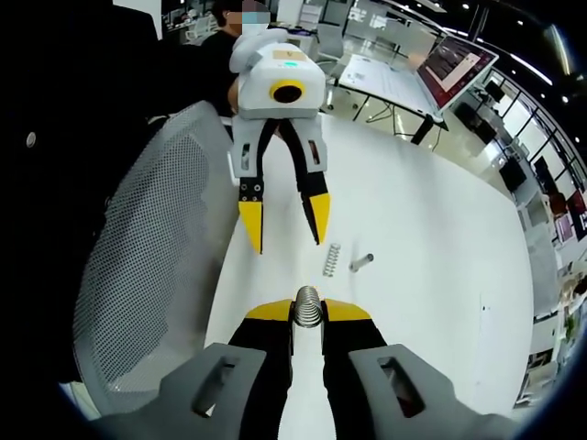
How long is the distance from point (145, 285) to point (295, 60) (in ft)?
0.91

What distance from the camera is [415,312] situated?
26.7 cm

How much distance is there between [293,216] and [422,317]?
0.965 ft

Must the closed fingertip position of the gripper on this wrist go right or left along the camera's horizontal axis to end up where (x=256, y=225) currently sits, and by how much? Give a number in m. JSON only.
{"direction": "left", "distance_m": 0.044}

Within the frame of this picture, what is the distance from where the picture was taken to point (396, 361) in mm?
46

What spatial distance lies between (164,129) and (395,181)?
44.7 cm

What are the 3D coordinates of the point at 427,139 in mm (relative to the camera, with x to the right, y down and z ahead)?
(1669, -1030, 2020)

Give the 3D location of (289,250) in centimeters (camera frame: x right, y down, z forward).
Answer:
(-1.8, 5.0, 29.3)

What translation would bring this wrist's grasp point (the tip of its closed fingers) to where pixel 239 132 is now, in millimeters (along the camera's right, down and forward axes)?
(-60, -140, 35)

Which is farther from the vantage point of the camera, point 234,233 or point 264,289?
point 234,233

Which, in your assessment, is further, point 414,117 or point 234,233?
point 414,117

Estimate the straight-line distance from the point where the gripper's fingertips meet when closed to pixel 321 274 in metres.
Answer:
0.16

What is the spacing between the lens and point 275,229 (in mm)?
306

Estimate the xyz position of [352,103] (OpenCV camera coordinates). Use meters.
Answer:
(0.625, -1.391, 2.008)

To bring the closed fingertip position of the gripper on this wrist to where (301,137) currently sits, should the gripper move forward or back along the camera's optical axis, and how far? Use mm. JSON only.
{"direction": "forward", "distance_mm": 51}

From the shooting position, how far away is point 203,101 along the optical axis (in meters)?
0.20

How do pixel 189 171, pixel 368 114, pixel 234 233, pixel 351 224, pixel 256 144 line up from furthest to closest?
1. pixel 368 114
2. pixel 351 224
3. pixel 234 233
4. pixel 189 171
5. pixel 256 144

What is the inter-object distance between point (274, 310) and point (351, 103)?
8.098 feet

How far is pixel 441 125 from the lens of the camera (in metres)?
0.35

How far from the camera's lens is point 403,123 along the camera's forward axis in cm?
201.4

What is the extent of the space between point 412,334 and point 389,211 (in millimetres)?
239

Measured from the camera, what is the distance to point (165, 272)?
19.9cm

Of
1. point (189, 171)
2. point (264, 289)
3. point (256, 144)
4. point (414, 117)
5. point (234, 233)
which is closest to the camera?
point (256, 144)

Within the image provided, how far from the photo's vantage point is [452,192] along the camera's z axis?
1.437ft

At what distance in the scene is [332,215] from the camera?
1.096 ft

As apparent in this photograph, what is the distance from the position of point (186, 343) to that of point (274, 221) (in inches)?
9.46
